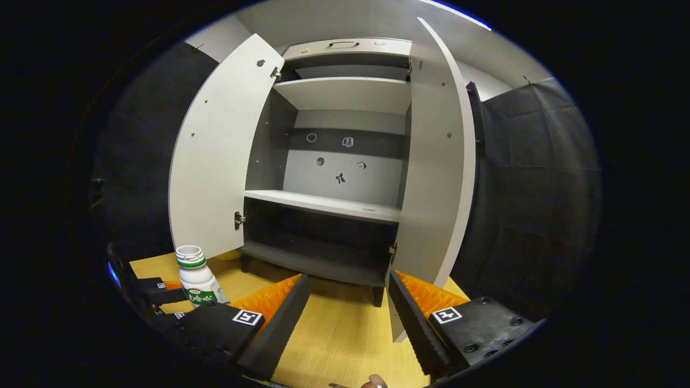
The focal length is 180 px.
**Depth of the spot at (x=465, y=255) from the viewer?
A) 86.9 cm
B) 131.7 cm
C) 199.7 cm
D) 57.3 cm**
A)

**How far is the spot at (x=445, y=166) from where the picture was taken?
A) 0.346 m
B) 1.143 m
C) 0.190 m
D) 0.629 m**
C)

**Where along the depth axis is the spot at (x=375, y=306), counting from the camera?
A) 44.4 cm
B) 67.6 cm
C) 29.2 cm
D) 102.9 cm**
A)

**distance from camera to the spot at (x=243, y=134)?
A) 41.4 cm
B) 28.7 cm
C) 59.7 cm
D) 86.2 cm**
A)

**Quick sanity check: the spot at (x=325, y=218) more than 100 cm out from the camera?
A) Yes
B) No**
B)

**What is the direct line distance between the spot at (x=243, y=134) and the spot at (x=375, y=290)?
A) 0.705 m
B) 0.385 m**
A)

